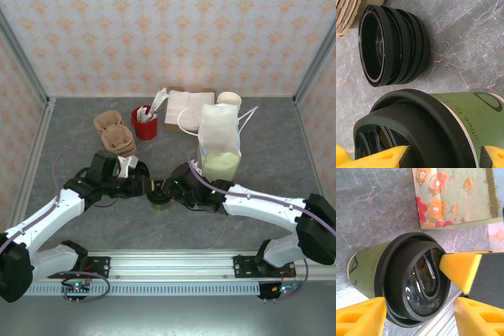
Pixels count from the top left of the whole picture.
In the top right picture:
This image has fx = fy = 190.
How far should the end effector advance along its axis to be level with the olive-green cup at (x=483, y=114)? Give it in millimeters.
40 millimeters.
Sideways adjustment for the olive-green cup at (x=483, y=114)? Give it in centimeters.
2.5 centimeters to the right.
